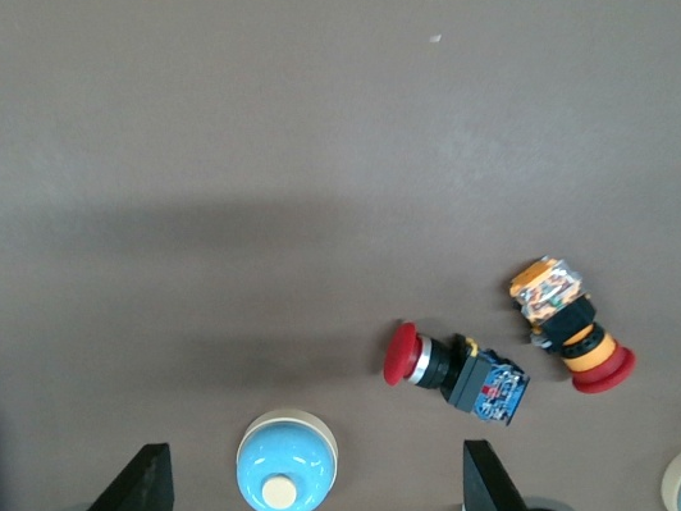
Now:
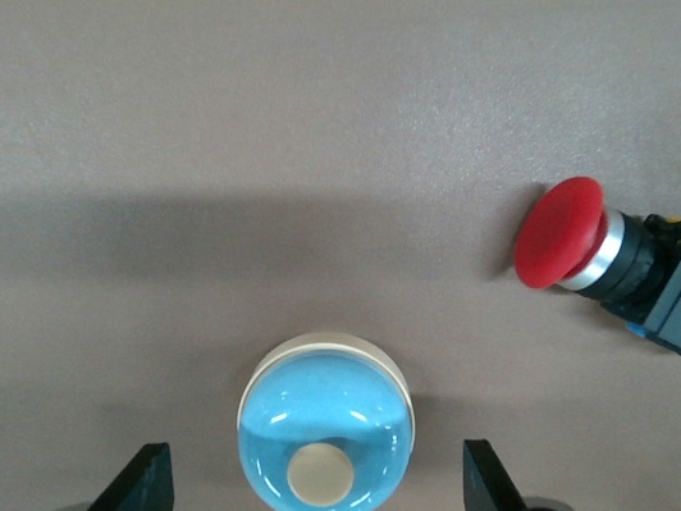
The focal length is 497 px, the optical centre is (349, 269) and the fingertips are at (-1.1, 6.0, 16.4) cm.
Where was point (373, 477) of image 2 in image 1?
[309, 492]
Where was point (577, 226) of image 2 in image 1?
[406, 351]
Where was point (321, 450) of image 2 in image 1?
[279, 479]
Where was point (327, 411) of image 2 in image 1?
[283, 457]
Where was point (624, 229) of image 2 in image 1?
[431, 350]
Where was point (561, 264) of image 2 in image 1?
[400, 373]
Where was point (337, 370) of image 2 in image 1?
[289, 434]
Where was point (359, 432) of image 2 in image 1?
[300, 468]
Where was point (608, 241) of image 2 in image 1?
[422, 358]
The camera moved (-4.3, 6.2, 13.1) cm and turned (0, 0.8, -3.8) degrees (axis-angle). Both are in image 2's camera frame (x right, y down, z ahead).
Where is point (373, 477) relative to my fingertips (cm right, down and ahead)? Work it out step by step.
In image 1: (309, 492)
Lens distortion: small
Without the rotation = (309, 492) rotated by (0, -0.8, 3.8) degrees = (287, 489)
Shift in x = 287 − 373 = -86 px
Pixels from centre = 287 − 349 = -62 px
Depth = (focal length × move right − pixels from centre × move ahead) ÷ shift = (497 × (-4.3) − (-62) × 13.1) ÷ (-86) = (-2137.1 − (-812.2)) ÷ (-86) = -1324.9 ÷ (-86) = 15.4 cm
Right of the camera = (x − centre x) × depth ÷ focal length = (373 − 349) × 15.4 ÷ 497 = 0.7 cm
Down from the camera = (y − centre y) × depth ÷ focal length = (477 − 269) × 15.4 ÷ 497 = 6.4 cm
Offset = (right, down, depth) − fingertips = (0.7, 6.4, 15.4) − (-1.1, 6.0, 16.4) = (1.8, 0.4, -1.0) cm
Between the fingers? yes
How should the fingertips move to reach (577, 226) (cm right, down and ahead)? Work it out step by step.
In image 1: (406, 351)
Lens distortion: small
Without the rotation = (406, 351) rotated by (0, -0.8, 3.8) degrees = (393, 354)
Shift in x = 393 − 577 = -184 px
Pixels from centre = 393 − 349 = 44 px
Depth = (focal length × move right − pixels from centre × move ahead) ÷ shift = (497 × (-4.3) − 44 × 13.1) ÷ (-184) = (-2137.1 − 576.4) ÷ (-184) = -2713.5 ÷ (-184) = 14.7 cm
Right of the camera = (x − centre x) × depth ÷ focal length = (577 − 349) × 14.7 ÷ 497 = 6.7 cm
Down from the camera = (y − centre y) × depth ÷ focal length = (226 − 269) × 14.7 ÷ 497 = -1.3 cm
Offset = (right, down, depth) − fingertips = (6.7, -1.3, 14.7) − (-1.1, 6.0, 16.4) = (7.8, -7.3, -1.7) cm
Between the fingers? no
